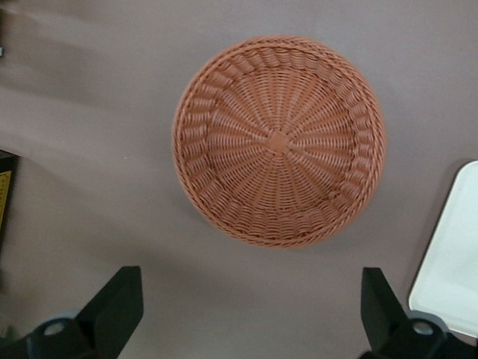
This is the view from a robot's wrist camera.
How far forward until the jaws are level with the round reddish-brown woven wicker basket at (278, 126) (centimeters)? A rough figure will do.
39 cm
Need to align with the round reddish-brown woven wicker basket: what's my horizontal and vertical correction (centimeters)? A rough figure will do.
right 1 cm / up 3 cm
